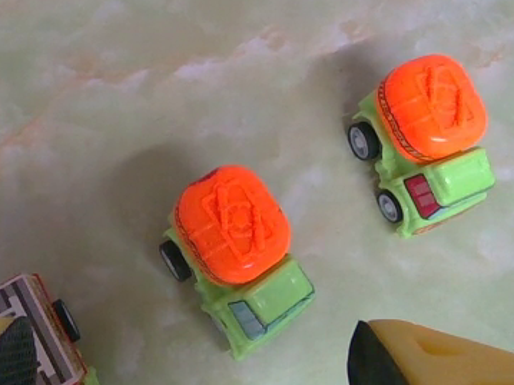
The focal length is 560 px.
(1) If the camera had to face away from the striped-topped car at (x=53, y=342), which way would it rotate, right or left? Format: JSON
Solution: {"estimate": "right"}
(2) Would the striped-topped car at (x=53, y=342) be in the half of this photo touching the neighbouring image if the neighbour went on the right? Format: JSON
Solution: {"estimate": "no"}
